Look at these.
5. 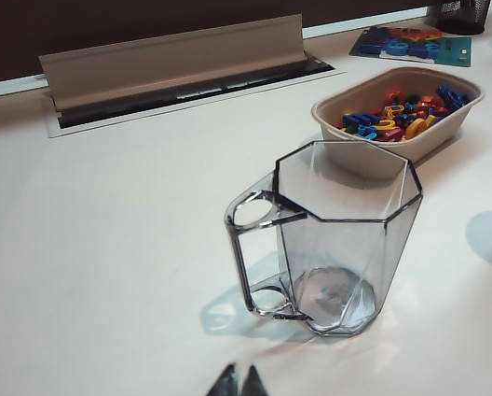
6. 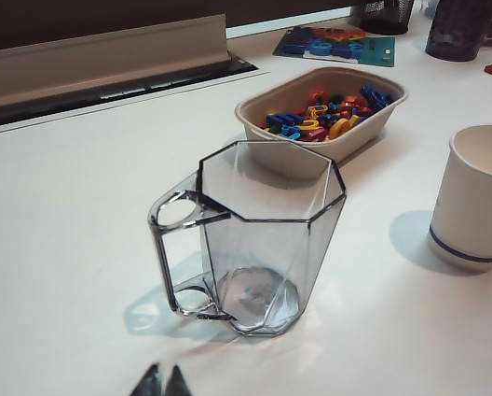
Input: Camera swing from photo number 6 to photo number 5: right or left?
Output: Left.
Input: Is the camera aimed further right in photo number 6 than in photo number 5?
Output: Yes.
